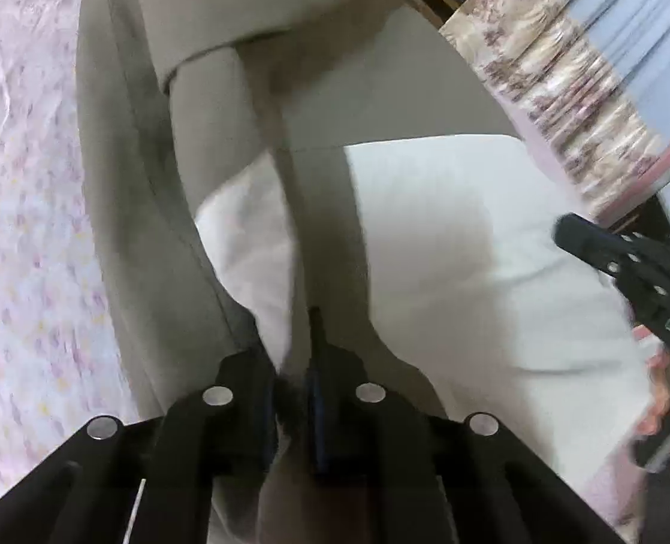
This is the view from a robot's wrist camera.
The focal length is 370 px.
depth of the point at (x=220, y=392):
3.1 inches
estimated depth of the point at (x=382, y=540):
1.9 inches
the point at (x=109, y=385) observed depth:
4.5 inches
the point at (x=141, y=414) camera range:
4.6 inches
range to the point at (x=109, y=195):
4.5 inches
